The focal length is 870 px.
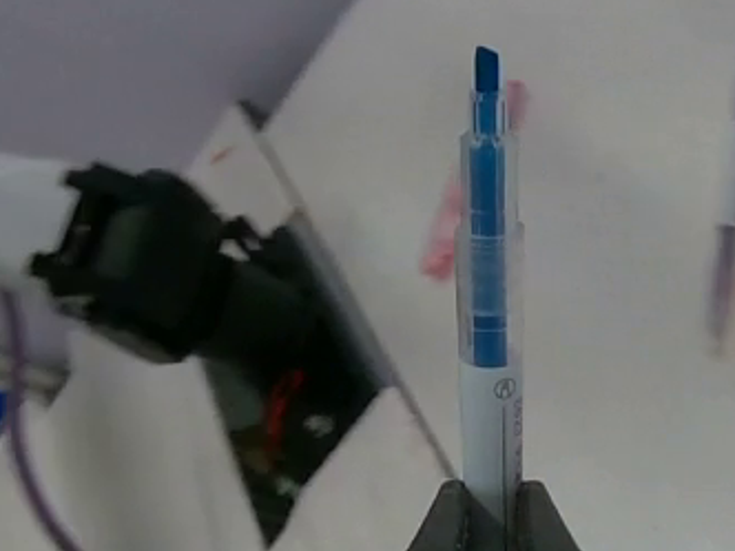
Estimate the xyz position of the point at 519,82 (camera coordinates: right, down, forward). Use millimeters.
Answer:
(85, -107, 493)

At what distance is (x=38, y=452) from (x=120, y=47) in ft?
1.139

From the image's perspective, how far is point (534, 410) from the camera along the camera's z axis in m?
0.378

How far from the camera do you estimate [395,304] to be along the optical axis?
1.618 ft

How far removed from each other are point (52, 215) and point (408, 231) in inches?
7.28

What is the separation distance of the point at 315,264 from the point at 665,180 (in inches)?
9.82

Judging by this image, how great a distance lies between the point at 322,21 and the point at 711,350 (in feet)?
1.707

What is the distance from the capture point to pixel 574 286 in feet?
1.287

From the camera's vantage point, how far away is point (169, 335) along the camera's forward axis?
47.0 centimetres

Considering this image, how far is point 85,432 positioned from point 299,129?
30.0 cm

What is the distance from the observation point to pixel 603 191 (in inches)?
15.92

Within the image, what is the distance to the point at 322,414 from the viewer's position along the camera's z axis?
486mm

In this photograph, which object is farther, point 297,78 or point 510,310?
point 297,78

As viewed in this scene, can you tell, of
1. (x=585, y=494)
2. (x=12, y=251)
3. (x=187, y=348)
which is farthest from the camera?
(x=187, y=348)

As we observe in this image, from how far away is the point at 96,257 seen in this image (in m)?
0.451

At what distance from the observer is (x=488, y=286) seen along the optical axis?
126mm

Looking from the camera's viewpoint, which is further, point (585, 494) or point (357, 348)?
point (357, 348)

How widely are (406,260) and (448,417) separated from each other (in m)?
0.116

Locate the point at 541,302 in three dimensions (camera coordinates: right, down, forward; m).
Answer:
(0.082, 0.012, 0.404)

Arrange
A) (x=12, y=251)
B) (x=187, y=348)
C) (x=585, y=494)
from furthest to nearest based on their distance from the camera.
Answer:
(x=187, y=348), (x=12, y=251), (x=585, y=494)

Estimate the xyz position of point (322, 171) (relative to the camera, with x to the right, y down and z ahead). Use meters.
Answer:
(-0.029, -0.071, 0.627)

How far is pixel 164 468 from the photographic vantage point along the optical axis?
23.94 inches

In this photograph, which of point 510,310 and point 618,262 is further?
point 618,262
